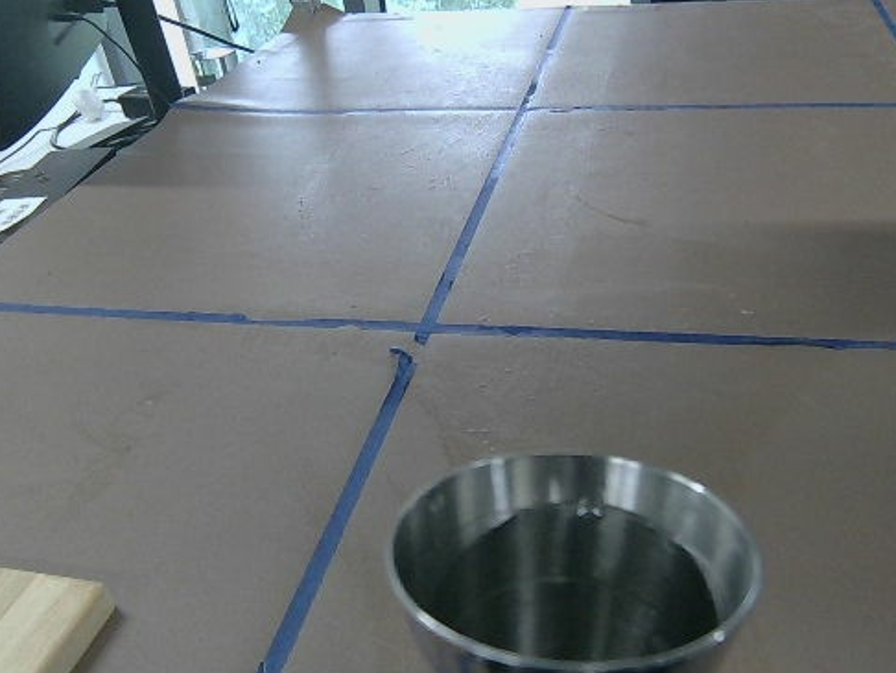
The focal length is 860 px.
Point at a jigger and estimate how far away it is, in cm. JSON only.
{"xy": [574, 590], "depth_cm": 14.5}
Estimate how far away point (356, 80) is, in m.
0.999
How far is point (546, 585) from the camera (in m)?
0.144
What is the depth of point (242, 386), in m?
0.533
